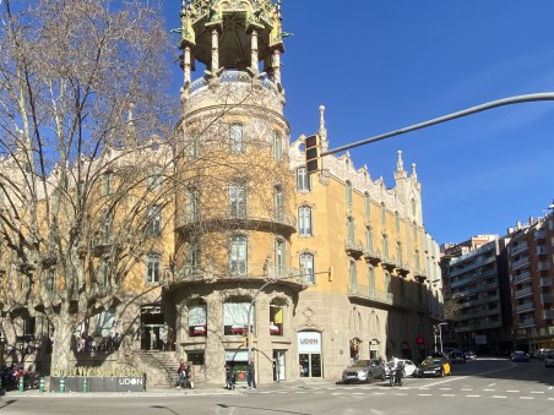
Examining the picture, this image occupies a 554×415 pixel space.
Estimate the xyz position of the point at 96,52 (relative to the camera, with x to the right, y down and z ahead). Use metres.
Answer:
(-7.51, -6.47, 25.74)

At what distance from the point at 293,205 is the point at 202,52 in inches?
558

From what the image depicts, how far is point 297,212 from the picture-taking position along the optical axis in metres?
47.7

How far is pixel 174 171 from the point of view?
3077 cm

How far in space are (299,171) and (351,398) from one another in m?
21.5

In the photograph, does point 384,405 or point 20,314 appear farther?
point 20,314

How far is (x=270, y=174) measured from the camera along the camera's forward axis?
116 ft

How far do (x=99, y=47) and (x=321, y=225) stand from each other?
2648 cm

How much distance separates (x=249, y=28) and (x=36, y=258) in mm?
24800

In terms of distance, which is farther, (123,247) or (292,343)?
(292,343)

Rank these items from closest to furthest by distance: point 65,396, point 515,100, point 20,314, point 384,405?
point 515,100 < point 384,405 < point 65,396 < point 20,314

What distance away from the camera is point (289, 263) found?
4504cm

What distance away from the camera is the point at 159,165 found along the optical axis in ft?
104

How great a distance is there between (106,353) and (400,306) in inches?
1139

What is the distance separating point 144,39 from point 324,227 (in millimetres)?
25352

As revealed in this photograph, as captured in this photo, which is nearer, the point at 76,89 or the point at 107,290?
the point at 76,89

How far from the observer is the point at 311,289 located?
47036 millimetres

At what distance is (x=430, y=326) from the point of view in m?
77.1

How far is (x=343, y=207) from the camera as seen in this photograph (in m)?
52.3

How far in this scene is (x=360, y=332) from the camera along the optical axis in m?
53.4

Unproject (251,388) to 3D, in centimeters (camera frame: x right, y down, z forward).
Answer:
(-147, 996, 3639)

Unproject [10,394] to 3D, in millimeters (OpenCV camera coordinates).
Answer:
(-12259, 8626, 29102)

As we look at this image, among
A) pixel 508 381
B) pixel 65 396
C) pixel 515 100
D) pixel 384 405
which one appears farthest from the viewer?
pixel 508 381
